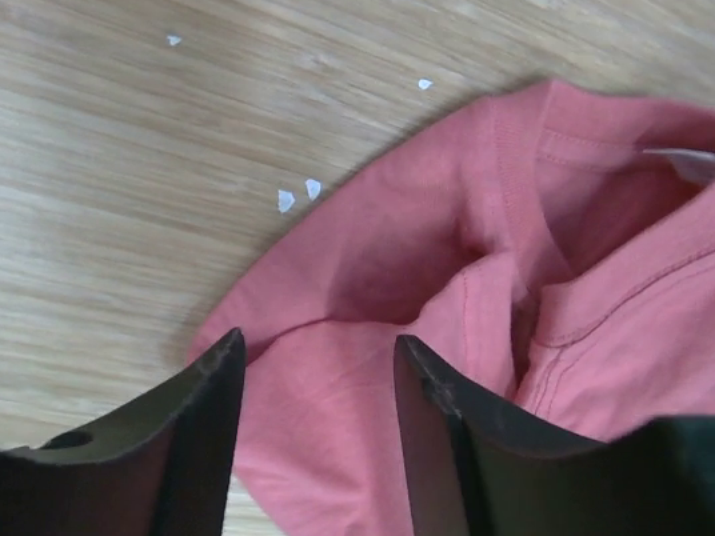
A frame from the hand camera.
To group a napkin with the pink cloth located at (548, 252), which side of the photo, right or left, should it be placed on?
right
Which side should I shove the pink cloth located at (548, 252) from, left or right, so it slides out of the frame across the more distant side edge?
right
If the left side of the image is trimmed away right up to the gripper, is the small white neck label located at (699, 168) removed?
no
